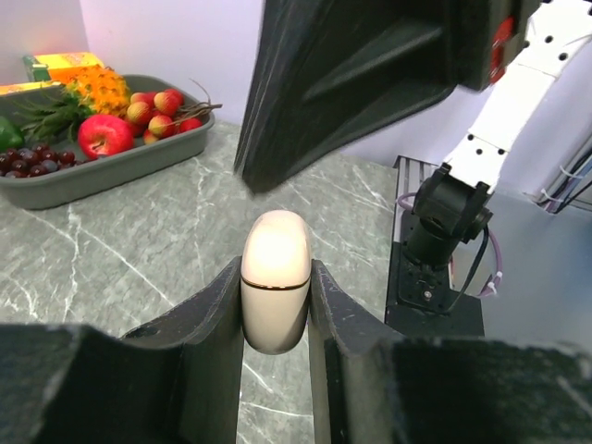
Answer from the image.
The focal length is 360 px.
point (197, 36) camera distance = 71 cm
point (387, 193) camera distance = 65 cm
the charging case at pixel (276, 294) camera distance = 11 cm
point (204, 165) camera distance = 63 cm
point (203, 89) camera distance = 77 cm
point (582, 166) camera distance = 63 cm
